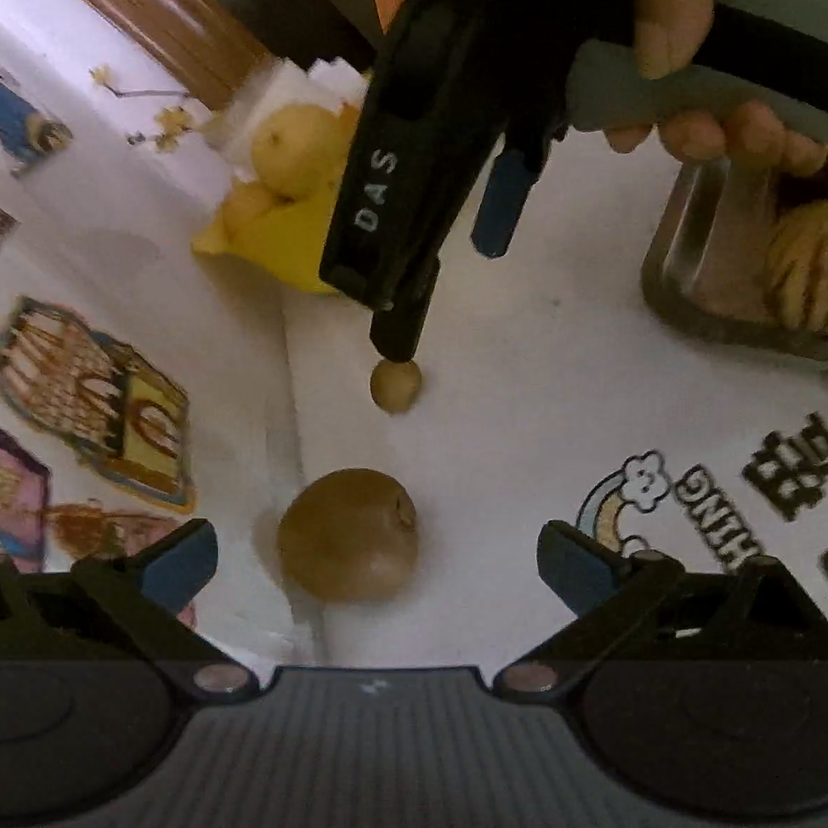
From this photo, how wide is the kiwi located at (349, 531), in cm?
approximately 5.9 cm
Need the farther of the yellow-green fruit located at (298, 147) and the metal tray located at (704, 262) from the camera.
the yellow-green fruit
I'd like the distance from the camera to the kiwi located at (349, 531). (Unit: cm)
approximately 20.6 cm
